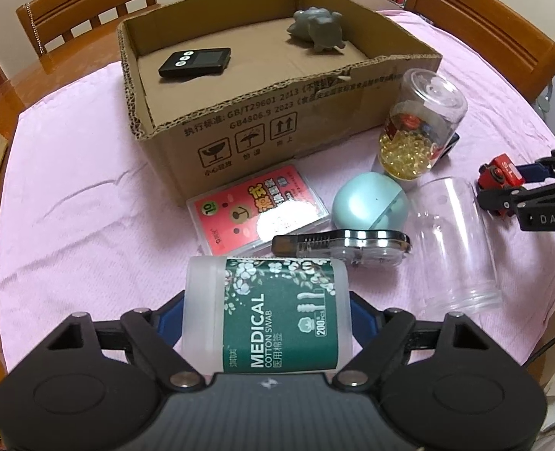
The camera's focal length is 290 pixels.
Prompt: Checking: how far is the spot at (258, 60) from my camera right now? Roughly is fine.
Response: The range from the camera to the spot at (258, 60) is 262 millimetres.

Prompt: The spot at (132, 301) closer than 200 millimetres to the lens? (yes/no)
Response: Yes.

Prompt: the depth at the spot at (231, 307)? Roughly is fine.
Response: Judging by eye, the spot at (231, 307) is 123 millimetres from the camera.

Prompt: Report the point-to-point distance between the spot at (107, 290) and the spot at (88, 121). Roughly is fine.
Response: The spot at (88, 121) lies at a distance from the spot at (107, 290) of about 196 millimetres.

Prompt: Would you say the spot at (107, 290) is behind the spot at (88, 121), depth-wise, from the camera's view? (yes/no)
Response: No.

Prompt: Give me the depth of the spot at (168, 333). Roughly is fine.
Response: The z-distance from the camera to the spot at (168, 333) is 107 millimetres.

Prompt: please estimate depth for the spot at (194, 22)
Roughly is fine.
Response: The spot at (194, 22) appears at a camera distance of 279 millimetres.

